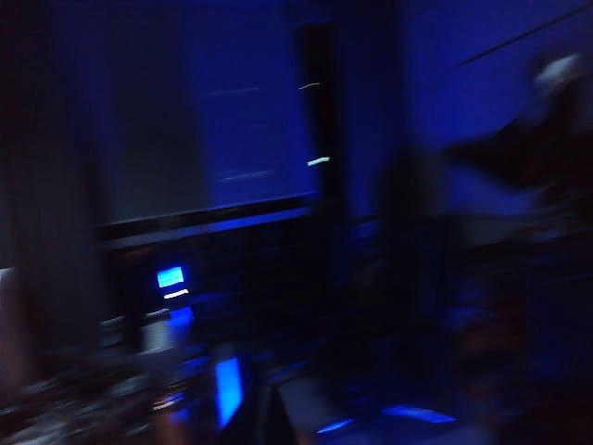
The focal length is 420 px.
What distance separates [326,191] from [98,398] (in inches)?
93.17

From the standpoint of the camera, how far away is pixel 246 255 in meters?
3.410

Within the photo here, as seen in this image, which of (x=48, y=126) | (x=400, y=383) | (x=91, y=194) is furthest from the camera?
(x=91, y=194)

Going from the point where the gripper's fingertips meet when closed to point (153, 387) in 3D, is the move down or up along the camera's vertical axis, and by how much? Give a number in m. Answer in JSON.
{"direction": "down", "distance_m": 0.472}

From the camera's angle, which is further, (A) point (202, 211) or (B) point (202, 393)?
(A) point (202, 211)

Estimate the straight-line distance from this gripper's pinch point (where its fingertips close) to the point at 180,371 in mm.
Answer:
1247

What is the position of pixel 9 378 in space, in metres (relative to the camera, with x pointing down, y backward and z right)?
(0.510, -1.381, -0.969)

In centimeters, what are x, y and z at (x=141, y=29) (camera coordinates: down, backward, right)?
(-141.5, -308.1, -118.8)

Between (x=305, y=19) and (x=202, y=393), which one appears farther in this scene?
(x=305, y=19)

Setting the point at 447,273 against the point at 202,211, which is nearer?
the point at 447,273

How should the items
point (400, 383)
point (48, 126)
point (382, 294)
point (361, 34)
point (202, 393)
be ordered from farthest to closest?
point (361, 34) → point (48, 126) → point (382, 294) → point (400, 383) → point (202, 393)

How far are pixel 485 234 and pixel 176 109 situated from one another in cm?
238.6

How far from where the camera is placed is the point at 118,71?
307.9cm

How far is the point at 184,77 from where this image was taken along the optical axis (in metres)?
3.177

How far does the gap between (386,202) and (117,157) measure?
6.568ft

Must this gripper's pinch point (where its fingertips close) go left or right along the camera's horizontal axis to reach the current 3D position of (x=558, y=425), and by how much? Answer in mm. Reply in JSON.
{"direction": "right", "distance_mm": 832}

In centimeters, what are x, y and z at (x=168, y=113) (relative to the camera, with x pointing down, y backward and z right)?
(-83.0, -318.4, -102.8)

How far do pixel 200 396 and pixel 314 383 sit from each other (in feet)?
5.911

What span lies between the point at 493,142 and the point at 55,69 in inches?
128.15

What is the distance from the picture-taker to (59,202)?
2.909 m

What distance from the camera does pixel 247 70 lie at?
128.38 inches

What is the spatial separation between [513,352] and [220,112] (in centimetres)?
255.3

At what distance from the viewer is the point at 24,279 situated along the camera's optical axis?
2.842 meters

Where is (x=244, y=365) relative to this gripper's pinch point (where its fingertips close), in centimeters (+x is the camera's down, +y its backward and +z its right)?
(40.0, -120.2, -17.6)

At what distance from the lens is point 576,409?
1305 millimetres

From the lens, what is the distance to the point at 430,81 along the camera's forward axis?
3142 millimetres

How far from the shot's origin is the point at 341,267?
2.868 metres
